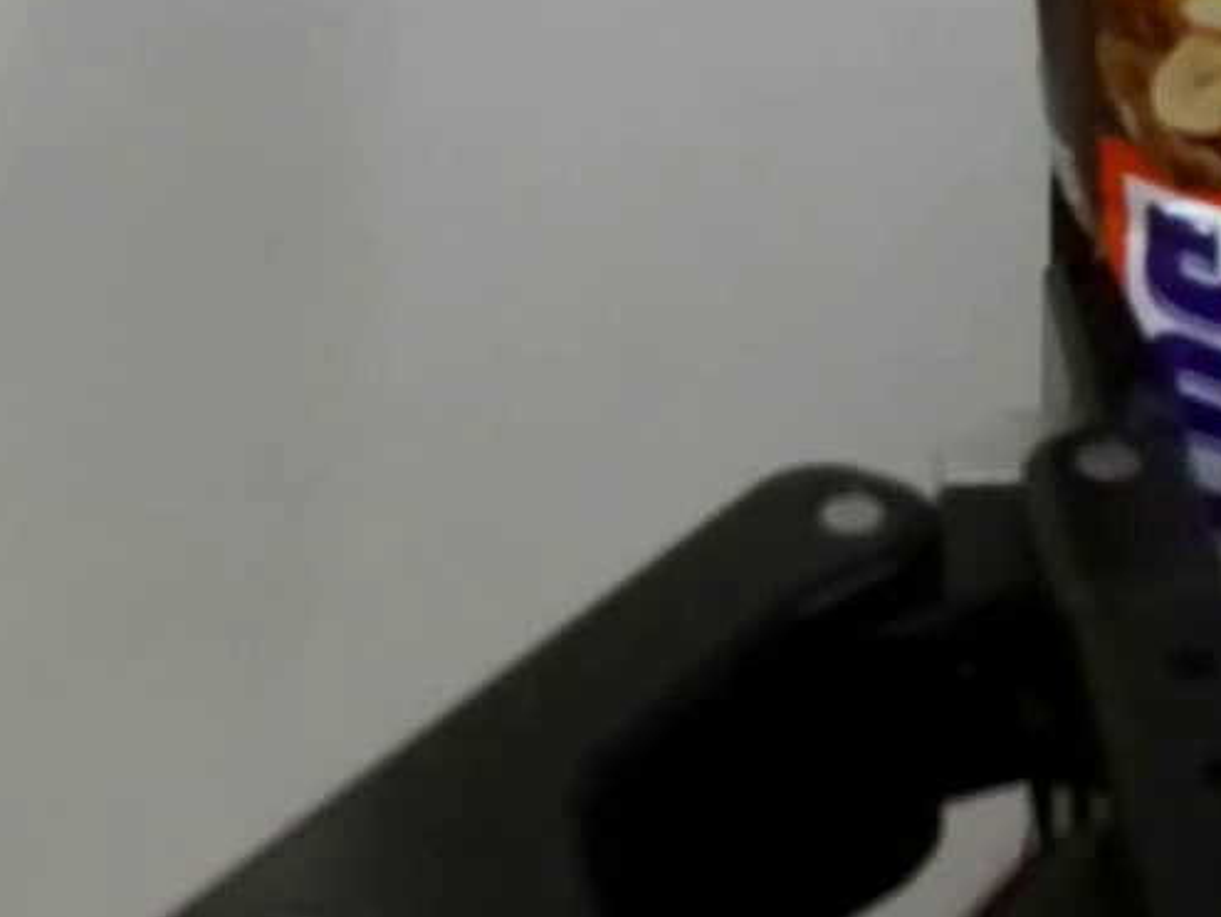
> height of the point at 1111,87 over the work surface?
0.124 m
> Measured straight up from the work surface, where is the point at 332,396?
0.000 m
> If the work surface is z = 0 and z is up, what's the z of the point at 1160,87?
0.125 m
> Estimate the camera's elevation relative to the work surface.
0.261 m
